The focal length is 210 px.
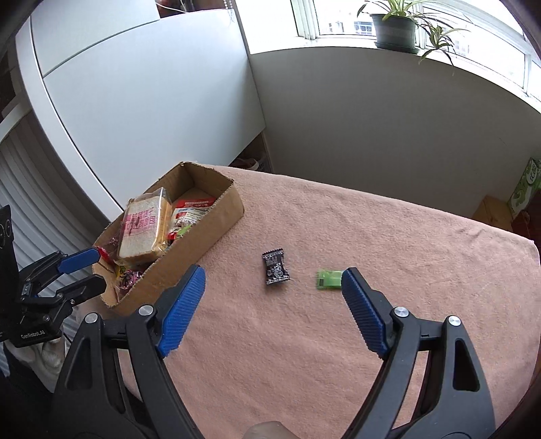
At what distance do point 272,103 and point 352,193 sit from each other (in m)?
0.566

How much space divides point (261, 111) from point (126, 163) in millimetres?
566

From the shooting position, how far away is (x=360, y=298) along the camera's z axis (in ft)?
0.274

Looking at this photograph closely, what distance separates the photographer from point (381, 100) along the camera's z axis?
514 millimetres

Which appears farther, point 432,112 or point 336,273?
point 432,112

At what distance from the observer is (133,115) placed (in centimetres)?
34.2

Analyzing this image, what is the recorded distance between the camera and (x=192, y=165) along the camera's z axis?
358mm

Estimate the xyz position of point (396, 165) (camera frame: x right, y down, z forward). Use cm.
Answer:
(45.7, -17.6, 65.2)

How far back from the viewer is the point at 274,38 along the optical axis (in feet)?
2.184

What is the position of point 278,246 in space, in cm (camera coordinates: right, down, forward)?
(0.9, 4.5, 27.7)

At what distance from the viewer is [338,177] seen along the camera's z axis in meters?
0.828

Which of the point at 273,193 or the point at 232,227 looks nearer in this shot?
the point at 232,227

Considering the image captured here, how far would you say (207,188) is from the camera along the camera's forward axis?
1.219 ft

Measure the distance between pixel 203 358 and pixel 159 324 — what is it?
18.1cm

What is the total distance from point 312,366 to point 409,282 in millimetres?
148

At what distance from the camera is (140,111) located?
0.352 m

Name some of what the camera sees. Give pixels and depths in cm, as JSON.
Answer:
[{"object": "pink cloth", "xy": [388, 243], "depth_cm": 24.1}, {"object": "cardboard box", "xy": [222, 216], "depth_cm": 28.5}, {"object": "white cabinet", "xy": [142, 101], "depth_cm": 34.7}, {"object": "wrapped toast pack", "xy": [142, 232], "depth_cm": 26.1}, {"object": "green candy", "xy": [329, 279], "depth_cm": 22.9}, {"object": "black candy packet", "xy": [276, 267], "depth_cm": 24.7}]

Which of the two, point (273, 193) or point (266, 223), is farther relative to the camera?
point (273, 193)
